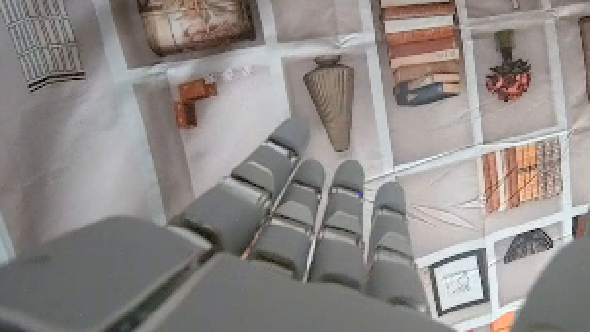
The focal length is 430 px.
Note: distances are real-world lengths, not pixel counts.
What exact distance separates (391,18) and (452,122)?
186 mm

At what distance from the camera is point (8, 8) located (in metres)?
0.601

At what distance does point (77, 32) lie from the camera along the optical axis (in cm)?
61.3

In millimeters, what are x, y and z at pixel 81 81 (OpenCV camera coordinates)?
(-252, -95, 620)

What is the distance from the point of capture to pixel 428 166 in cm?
70.0

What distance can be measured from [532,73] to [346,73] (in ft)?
1.146

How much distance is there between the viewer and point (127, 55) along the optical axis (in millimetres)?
623

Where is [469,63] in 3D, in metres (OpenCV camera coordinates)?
(0.297, -0.162, 0.693)

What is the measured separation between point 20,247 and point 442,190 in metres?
0.591

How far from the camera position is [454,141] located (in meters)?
0.702

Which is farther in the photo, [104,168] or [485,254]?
[485,254]

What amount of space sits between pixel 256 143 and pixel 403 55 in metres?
0.260

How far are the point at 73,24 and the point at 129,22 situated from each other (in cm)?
6.1

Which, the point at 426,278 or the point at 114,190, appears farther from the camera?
the point at 426,278

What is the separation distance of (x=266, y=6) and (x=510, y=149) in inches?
18.24

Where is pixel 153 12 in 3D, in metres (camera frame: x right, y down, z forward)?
(-0.169, -0.179, 0.619)

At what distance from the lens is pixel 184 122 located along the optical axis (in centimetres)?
63.7

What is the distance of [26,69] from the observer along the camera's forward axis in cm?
61.2

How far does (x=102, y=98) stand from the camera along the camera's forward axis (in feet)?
2.053

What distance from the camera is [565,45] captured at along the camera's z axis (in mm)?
721
